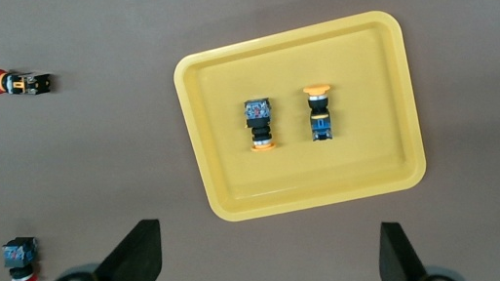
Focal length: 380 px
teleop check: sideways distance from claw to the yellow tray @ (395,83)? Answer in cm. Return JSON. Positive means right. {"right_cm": 15.4}
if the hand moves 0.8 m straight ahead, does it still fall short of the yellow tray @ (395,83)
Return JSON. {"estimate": false}
